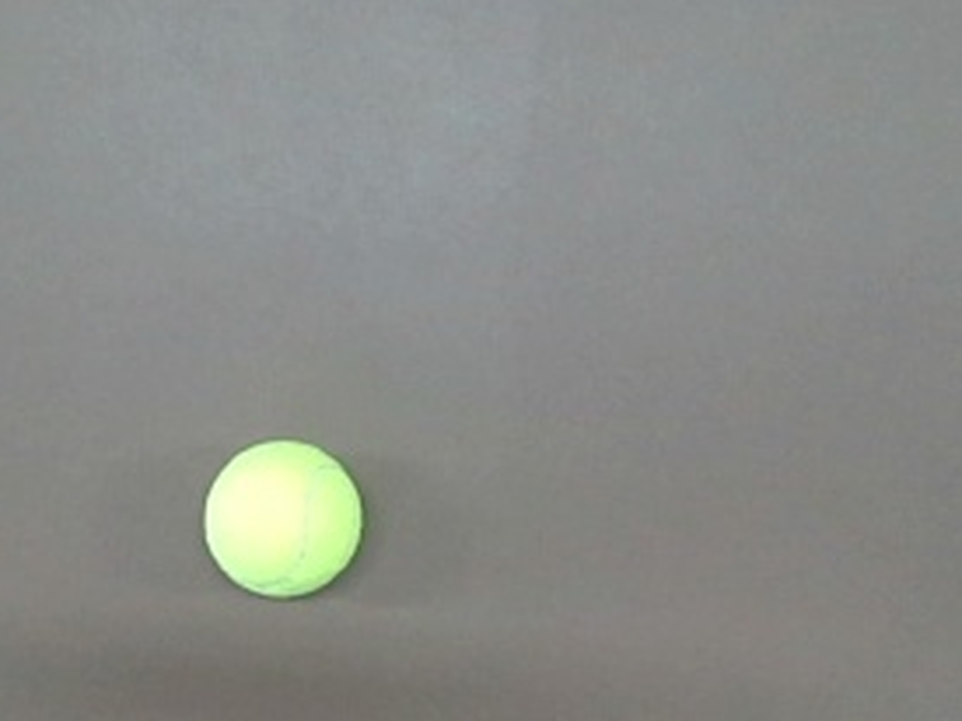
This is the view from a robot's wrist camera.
The true width of the tennis ball is 6.6 cm.
The distance from the camera to the tennis ball is 55.7 cm.
